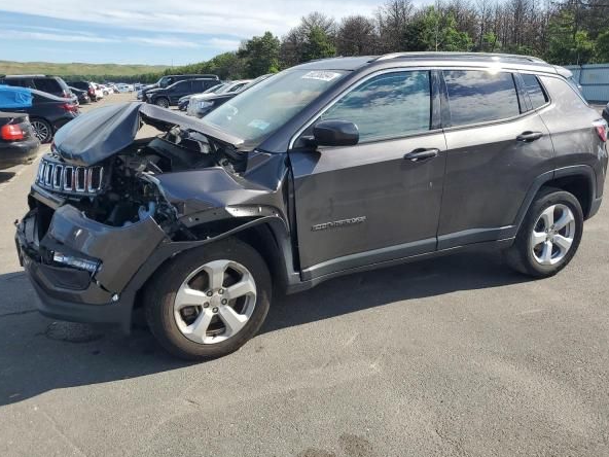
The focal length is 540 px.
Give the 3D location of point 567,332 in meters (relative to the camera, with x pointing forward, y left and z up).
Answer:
(3.83, -1.85, -0.73)

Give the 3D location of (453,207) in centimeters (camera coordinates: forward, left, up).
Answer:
(414, -113, 16)

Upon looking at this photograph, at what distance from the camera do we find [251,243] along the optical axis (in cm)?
361

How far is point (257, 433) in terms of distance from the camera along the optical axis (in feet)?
9.13

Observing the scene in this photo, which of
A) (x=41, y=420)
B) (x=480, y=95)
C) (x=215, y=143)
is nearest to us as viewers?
(x=41, y=420)

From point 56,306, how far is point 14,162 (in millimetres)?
7298

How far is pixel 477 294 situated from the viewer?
14.7 ft

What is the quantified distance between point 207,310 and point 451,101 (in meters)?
2.38

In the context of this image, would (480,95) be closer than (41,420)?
No

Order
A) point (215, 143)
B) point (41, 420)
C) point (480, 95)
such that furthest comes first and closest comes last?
1. point (480, 95)
2. point (215, 143)
3. point (41, 420)

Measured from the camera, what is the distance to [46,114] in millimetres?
14515

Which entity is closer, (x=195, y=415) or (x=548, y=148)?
(x=195, y=415)

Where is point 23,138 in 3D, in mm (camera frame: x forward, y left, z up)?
(9404, 4901, 1569)

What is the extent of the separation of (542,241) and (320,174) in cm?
231

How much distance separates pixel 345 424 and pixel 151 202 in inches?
66.1

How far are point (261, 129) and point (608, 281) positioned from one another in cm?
329

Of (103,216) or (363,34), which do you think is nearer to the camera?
(103,216)

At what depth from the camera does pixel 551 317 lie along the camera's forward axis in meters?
4.07

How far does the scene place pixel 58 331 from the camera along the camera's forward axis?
387cm

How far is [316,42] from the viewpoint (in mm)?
49437

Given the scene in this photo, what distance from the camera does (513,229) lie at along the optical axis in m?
4.48

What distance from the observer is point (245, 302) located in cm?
354

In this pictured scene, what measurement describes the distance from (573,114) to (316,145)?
2.58 meters
